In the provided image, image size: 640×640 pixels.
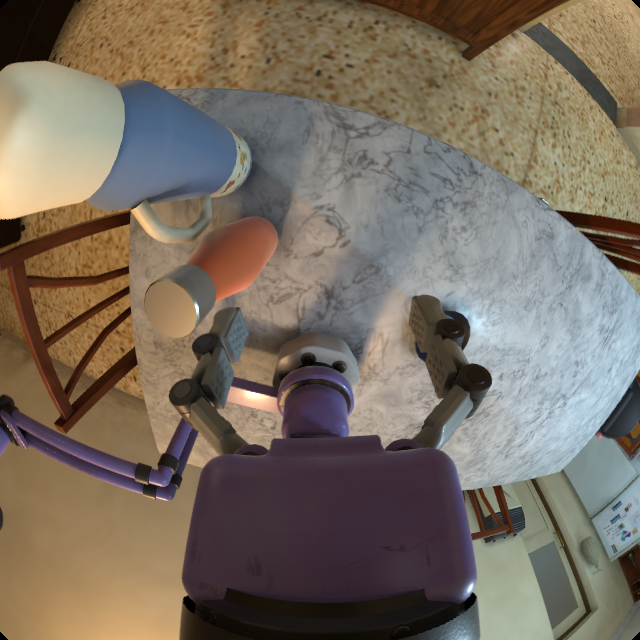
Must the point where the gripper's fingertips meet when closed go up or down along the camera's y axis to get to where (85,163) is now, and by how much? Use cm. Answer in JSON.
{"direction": "up", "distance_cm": 7.2}

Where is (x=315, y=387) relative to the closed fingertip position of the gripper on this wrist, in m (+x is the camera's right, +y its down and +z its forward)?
(-0.009, 0.097, 0.238)

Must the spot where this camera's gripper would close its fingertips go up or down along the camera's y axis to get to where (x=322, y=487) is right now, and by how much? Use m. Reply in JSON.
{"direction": "down", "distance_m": 0.038}

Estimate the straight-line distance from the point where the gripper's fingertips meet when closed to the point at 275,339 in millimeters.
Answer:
343

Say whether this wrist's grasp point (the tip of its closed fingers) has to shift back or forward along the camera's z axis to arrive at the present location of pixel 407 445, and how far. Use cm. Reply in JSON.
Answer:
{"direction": "back", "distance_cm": 6.5}

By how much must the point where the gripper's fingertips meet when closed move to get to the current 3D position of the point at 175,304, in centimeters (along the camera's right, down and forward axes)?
(-9.2, -0.7, 1.9)

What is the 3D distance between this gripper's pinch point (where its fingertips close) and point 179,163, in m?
0.151

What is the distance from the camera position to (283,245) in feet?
1.277

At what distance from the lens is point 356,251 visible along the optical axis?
39.4 cm

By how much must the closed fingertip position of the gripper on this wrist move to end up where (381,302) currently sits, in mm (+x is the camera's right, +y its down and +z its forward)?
(97, -26, 301)

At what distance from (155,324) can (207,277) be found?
0.048 metres

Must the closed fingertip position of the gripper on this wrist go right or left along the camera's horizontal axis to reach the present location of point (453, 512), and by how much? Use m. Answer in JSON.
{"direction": "right", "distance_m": 0.024}

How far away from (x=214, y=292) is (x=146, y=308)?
0.162ft

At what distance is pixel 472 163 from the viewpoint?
1.064 ft

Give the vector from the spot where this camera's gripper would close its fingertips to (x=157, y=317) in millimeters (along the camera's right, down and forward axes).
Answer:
(-109, 1, 23)

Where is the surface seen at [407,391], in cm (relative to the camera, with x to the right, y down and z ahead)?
(17.9, 14.7, 52.0)

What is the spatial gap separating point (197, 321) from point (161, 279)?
0.035 metres

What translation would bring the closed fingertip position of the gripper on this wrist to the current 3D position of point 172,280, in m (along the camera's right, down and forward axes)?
(-0.091, -0.021, 0.013)

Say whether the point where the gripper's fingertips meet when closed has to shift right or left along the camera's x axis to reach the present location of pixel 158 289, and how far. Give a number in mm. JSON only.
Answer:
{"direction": "left", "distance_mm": 102}

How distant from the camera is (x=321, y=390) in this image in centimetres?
36.4
